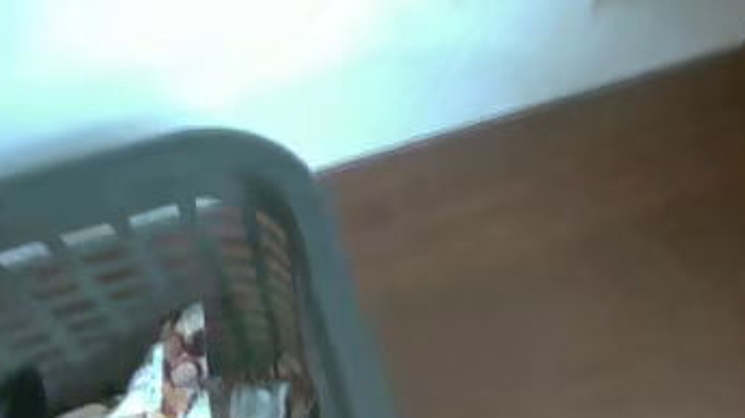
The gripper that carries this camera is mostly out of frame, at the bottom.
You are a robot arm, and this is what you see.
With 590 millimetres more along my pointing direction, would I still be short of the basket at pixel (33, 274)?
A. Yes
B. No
B.

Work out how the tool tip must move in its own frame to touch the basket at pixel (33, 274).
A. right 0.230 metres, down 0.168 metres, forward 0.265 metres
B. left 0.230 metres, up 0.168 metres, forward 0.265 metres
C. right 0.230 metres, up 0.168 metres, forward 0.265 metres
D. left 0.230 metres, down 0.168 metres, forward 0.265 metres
D.

